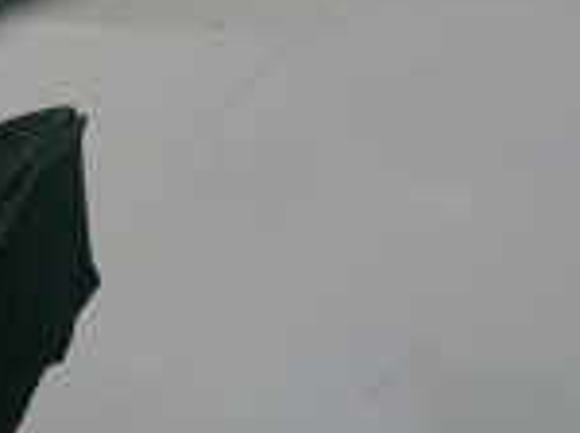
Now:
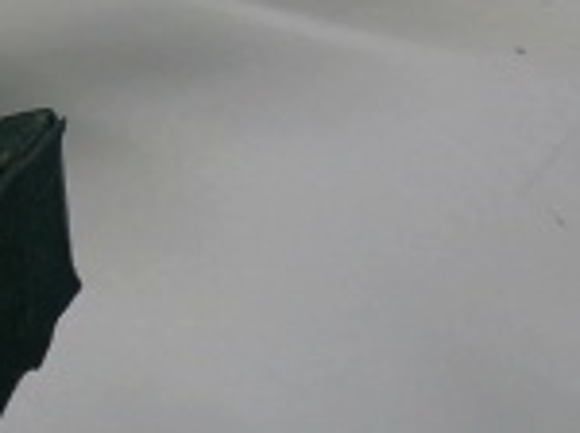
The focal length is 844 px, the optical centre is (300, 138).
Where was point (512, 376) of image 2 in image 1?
[149, 272]
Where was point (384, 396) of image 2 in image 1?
hidden
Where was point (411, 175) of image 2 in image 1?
[100, 134]
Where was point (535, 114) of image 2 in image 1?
[217, 73]
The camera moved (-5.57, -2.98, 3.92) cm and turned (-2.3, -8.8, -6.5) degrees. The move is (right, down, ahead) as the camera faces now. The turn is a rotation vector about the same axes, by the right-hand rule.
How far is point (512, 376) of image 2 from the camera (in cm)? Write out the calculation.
In image 1: (149, 272)
Lens distortion: small
Without the rotation = (149, 272) rotated by (2.3, 8.8, 6.5) degrees = (268, 225)
Shift in x = 268 - 512 = -244 px
Pixels from centre = 268 - 300 = -32 px
Depth = (focal length · move right - pixels from centre · move ahead) / shift = (844 · (-5.57) - (-32) · 3.92) / (-244) = (-4701.08 - (-125.44)) / (-244) = -4575.64 / (-244) = 18.8 cm
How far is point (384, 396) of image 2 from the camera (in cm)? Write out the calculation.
In image 1: hidden, so can't triangulate
Estimated depth ≈ 18.7 cm
